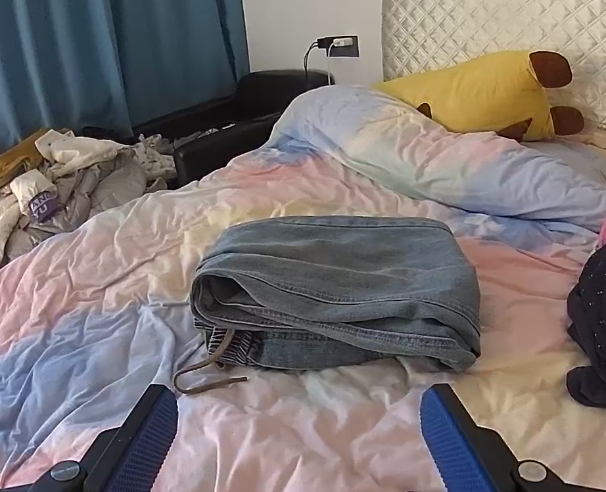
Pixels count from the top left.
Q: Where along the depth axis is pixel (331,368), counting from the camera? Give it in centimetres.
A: 43.5 centimetres, roughly.
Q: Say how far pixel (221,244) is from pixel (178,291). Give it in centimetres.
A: Around 14.2 centimetres, point to point.
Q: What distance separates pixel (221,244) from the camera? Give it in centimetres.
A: Close to 50.7 centimetres.
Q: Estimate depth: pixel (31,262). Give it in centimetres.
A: I'd estimate 66.7 centimetres.
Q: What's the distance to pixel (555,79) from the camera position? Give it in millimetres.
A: Somewhere near 643 millimetres.
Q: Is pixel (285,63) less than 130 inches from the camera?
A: yes
